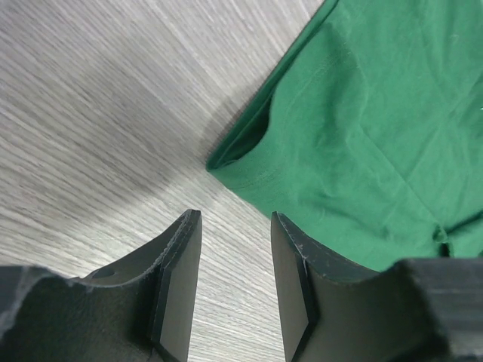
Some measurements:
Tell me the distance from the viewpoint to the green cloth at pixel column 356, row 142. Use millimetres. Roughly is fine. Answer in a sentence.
The z-distance from the camera to the green cloth is 253 millimetres.
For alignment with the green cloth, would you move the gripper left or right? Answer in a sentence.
In this image, the green cloth sits on the gripper's right.
